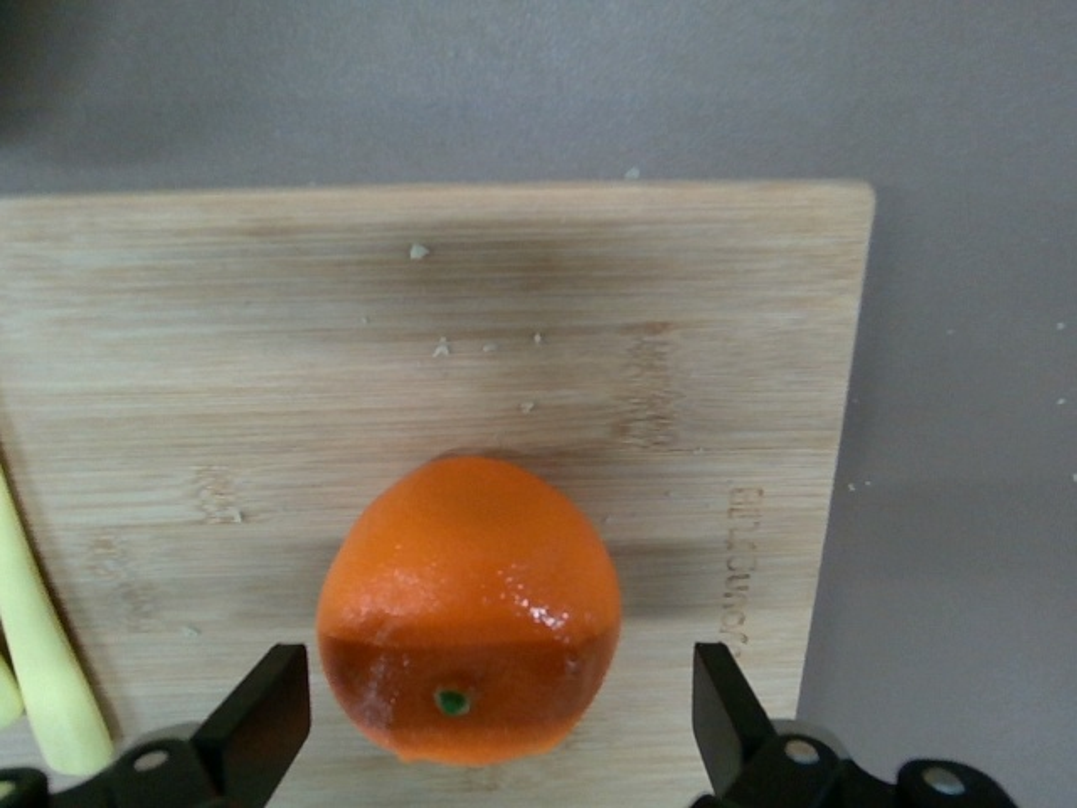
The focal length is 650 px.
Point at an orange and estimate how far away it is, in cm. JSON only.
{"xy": [468, 608], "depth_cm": 13.7}
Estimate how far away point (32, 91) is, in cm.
15.8
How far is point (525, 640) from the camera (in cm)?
13.9
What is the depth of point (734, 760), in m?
0.116
